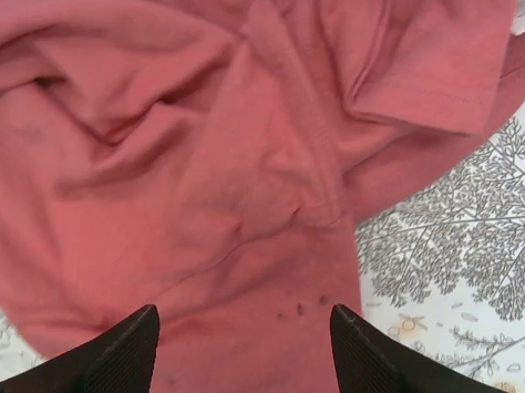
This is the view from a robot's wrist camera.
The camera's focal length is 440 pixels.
Does a rightward nudge carry the cloth at (176, 148) toward the centre or away from the centre of the image?
A) away from the centre
B) toward the centre
B

Does the left half of the photo contain less or more of the cloth at (176, 148) than the right half?
A) less
B) more
B

